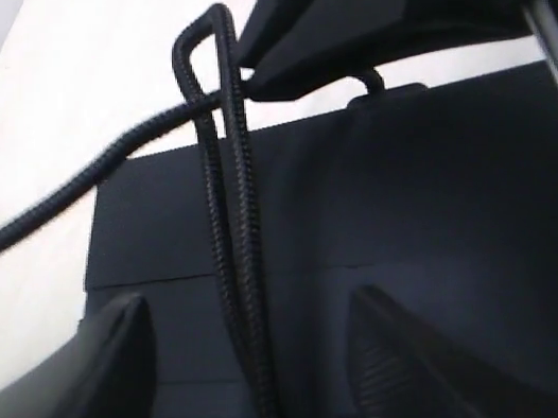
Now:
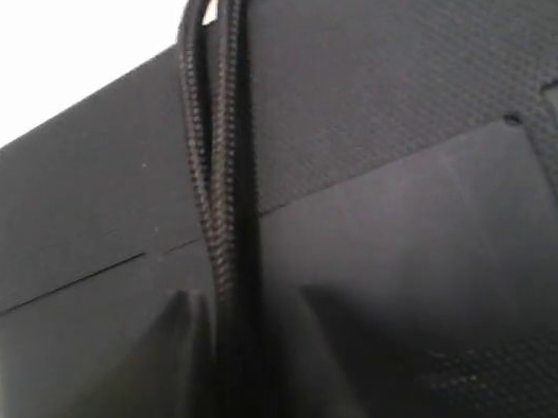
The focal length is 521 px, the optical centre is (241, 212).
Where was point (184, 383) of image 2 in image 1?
on the gripper
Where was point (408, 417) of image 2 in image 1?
on the gripper
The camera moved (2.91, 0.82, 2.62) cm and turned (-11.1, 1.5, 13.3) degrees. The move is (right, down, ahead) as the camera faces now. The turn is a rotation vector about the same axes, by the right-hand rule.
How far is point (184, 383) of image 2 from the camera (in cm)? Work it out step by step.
In image 1: it moves with the camera, so can't triangulate
Estimated depth ≈ 9.2 cm
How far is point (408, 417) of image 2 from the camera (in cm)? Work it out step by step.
In image 1: it moves with the camera, so can't triangulate
Estimated depth ≈ 6.4 cm
